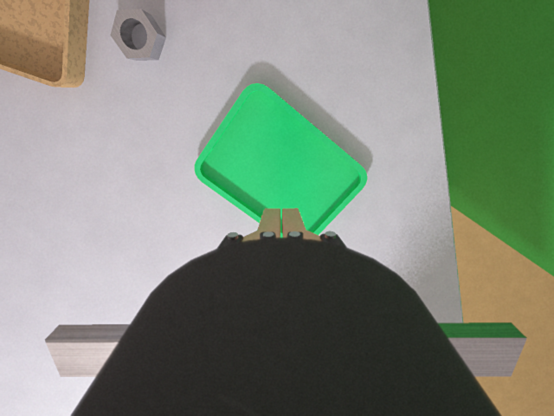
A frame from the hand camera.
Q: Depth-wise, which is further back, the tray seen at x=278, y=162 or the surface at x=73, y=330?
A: It would be the tray seen at x=278, y=162.
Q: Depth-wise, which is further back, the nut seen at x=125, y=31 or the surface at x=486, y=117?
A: It would be the surface at x=486, y=117.
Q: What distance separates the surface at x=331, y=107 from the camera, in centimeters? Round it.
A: About 24 cm.
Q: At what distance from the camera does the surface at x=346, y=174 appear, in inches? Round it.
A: 10 in from the camera.
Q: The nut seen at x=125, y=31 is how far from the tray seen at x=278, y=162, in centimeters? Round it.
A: Roughly 16 cm in a straight line.
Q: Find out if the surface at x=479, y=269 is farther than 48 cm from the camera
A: Yes
